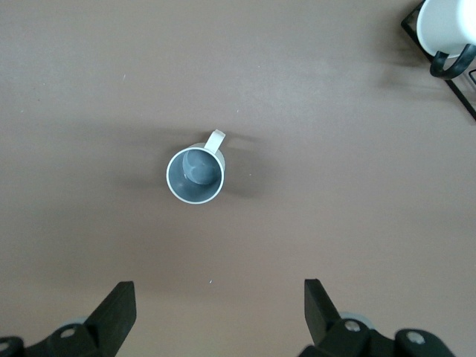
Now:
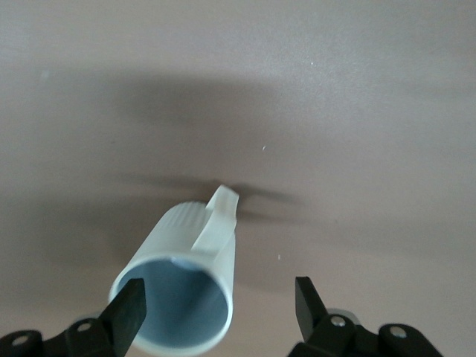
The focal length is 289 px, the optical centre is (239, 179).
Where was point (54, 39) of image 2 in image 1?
[129, 59]
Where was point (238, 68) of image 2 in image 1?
[222, 71]
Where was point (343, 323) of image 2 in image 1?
on the gripper
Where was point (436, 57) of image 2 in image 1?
[318, 62]
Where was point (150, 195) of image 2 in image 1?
[177, 141]
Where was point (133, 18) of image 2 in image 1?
[170, 48]
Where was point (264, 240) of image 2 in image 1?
[241, 164]
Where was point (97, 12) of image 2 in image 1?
[152, 46]
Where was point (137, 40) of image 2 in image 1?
[172, 59]
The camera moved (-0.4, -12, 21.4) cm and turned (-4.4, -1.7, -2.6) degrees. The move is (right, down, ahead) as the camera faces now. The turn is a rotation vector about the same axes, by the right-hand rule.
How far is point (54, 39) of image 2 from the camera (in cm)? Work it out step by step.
Same point in image 1: (129, 59)
Lens distortion: small
Without the rotation = (129, 59) rotated by (4.4, 1.7, 2.6) degrees = (141, 29)
Shift in x = 141 - 54 = 87 px
Pixels from centre = 141 - 239 = -98 px
Depth = (focal length * move right - pixels from centre * move ahead) / shift = (289 * (-0.4) - (-98) * 21.4) / 87 = (-115.6 - (-2097.2)) / 87 = 1981.6 / 87 = 22.8 cm
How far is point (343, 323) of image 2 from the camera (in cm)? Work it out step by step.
Same point in image 1: it moves with the camera, so can't triangulate
Estimated depth: about 10.4 cm
